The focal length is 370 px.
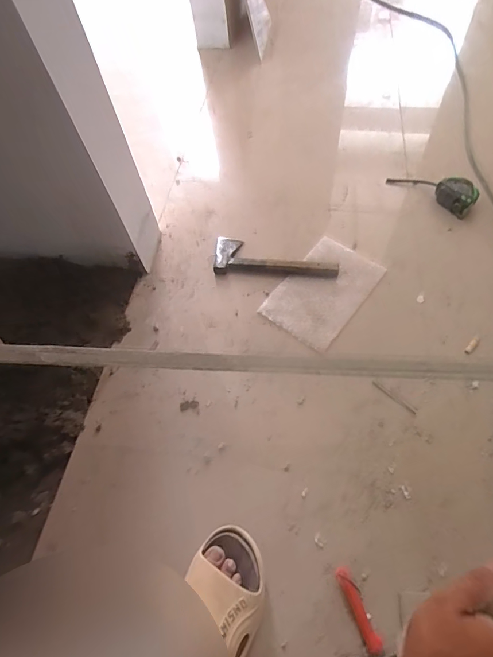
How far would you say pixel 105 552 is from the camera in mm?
557

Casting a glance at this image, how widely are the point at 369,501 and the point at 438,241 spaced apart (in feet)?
1.87

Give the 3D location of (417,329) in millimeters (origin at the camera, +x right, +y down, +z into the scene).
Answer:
(334, -2, 690)

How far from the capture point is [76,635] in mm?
499

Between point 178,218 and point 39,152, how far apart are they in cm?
31.5

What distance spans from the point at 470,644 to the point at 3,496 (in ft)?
2.29

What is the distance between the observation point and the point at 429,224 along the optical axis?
825 millimetres

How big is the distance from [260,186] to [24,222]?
0.52 m

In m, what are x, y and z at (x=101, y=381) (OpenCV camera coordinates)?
(-0.261, 0.093, 0.698)

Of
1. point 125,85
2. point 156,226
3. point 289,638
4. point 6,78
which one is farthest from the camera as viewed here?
point 125,85

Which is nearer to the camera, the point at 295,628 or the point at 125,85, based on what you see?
the point at 295,628

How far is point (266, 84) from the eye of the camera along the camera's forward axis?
1218mm

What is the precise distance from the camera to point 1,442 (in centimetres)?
66.5

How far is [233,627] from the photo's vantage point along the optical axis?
45.7cm

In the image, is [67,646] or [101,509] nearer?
[67,646]

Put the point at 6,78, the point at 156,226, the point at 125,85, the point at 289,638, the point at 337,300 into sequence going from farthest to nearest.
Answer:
the point at 125,85 > the point at 156,226 > the point at 337,300 > the point at 6,78 > the point at 289,638

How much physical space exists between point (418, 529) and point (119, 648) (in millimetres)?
423

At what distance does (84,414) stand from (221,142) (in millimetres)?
771

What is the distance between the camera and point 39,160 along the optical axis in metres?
0.66

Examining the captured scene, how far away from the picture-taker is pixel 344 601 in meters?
0.50

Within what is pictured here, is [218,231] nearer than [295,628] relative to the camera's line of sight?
No

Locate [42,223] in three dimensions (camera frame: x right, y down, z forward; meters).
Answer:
(-0.406, -0.215, 0.768)

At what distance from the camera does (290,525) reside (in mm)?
553
